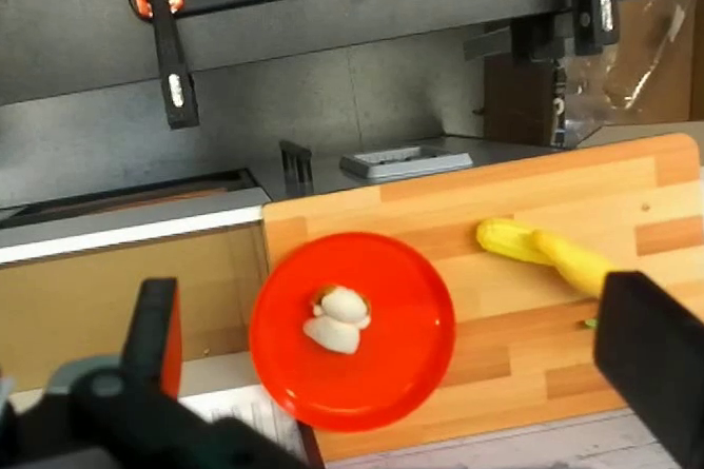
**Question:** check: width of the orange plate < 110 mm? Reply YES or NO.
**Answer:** NO

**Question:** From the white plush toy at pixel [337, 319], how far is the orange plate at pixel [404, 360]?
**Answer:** about 80 mm

